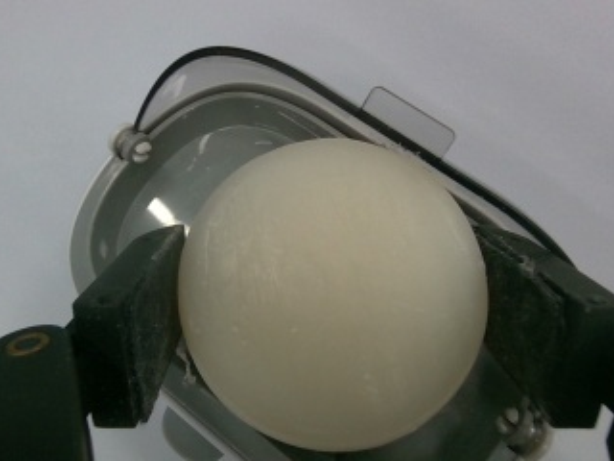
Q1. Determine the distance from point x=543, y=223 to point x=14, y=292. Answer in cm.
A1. 20.0 centimetres

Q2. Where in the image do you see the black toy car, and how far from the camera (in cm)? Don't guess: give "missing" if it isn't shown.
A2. missing

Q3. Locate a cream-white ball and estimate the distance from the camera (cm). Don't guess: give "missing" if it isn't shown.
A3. x=332, y=367, 7.6 centimetres

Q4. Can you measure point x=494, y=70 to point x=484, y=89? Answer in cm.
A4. 0.8 centimetres

